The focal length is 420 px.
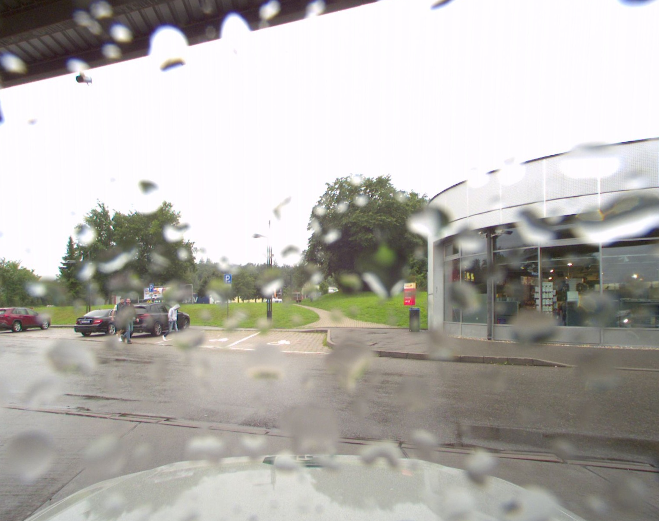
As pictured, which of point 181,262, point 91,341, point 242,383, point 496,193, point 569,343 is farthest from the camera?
point 181,262

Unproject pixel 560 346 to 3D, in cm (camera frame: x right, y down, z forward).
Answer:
(621, 236, 1185)

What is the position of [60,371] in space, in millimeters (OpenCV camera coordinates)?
(-6111, 2459, 8774)

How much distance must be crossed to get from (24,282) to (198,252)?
125 ft

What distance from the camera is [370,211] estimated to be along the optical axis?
42.4m

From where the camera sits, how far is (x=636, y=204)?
39.1 ft

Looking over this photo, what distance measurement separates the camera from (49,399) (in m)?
6.23

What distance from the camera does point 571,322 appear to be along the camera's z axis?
12996mm

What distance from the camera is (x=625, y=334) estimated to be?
12.0 metres

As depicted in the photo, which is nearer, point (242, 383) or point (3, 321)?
point (242, 383)

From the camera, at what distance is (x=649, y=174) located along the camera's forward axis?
1190 cm

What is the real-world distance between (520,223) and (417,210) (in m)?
31.3

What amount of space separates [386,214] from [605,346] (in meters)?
31.8

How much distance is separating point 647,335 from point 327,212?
32.4 metres

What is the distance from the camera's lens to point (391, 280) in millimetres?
42900

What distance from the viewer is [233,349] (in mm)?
13269

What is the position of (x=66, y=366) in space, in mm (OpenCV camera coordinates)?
(-6482, 2558, 9559)

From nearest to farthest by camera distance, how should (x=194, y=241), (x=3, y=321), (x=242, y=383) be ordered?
(x=242, y=383) → (x=3, y=321) → (x=194, y=241)

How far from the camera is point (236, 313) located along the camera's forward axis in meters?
28.3

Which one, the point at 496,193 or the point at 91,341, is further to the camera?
the point at 91,341

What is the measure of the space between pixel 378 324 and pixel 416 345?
8720mm

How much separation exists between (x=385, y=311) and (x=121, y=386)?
22.0 metres

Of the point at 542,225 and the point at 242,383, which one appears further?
the point at 542,225
